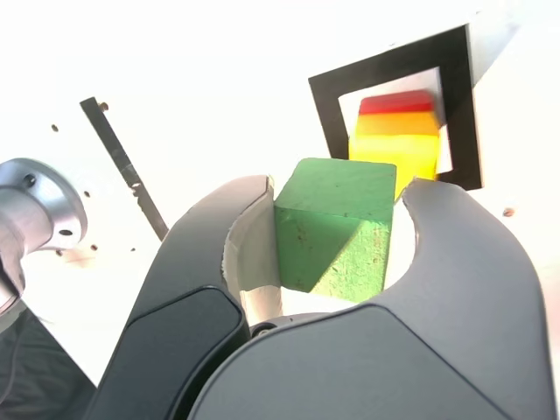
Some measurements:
> between the red cube seen at (398, 103) and the spot at (22, 117) which is further from camera
spot at (22, 117)
> How far off is the yellow cube seen at (398, 146) from the spot at (297, 92)? Use inches.
3.9
> Depth to the green cube seen at (337, 222), please. Use inches.
4.1
> I need to know which is nearer the camera, the yellow cube seen at (398, 146) or the spot at (162, 115).
yellow cube seen at (398, 146)
